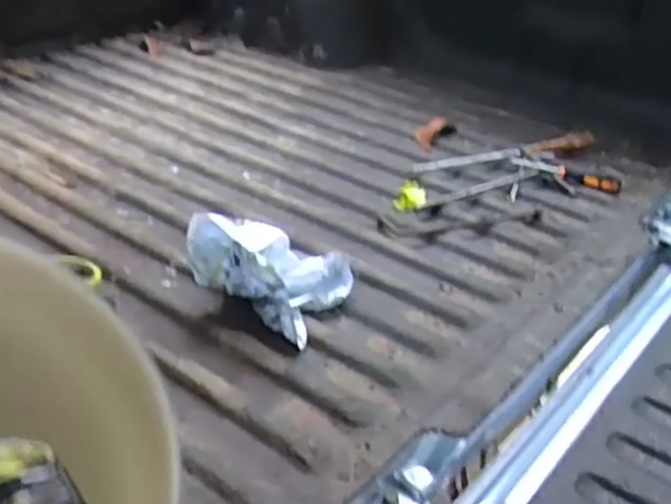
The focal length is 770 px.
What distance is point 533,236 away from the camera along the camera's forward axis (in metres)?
1.14

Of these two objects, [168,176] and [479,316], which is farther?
[168,176]

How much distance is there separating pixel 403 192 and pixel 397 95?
1.504ft

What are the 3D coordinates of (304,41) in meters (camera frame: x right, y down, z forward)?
(-0.071, -0.493, 1.790)

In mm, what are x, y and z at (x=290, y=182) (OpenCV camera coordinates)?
(-74, -115, 1271)

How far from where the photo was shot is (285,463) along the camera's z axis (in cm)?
76.0

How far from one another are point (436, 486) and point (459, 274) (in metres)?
0.34

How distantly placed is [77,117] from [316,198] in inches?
21.48

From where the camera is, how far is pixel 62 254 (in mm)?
1035

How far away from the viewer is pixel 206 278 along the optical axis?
950 mm

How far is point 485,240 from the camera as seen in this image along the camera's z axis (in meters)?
1.13

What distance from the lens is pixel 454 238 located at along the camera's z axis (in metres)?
1.14

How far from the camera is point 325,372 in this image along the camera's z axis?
0.87 m

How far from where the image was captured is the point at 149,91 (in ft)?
5.37

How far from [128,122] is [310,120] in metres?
0.35

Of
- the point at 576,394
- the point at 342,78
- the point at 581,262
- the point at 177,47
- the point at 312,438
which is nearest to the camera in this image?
the point at 312,438

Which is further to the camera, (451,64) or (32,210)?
(451,64)

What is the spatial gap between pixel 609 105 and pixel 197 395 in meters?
1.05

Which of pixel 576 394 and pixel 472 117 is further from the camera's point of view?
pixel 472 117

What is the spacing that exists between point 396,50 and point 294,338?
1001mm

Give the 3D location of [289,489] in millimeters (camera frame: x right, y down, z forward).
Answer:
(-44, 226, 739)

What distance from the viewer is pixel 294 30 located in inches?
70.68

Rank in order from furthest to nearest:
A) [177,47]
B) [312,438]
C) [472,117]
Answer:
[177,47] > [472,117] > [312,438]
